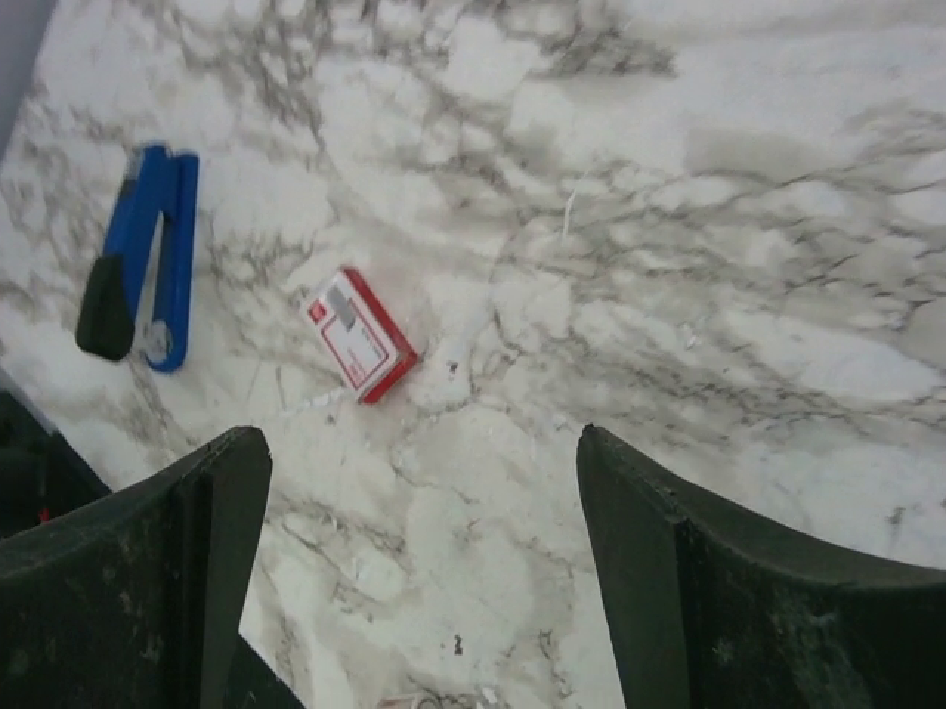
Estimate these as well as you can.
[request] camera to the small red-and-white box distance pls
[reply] Depth: 0.338 m.
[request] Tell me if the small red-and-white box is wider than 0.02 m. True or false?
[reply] true
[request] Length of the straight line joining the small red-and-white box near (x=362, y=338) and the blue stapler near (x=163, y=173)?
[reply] Estimated: 0.200 m.
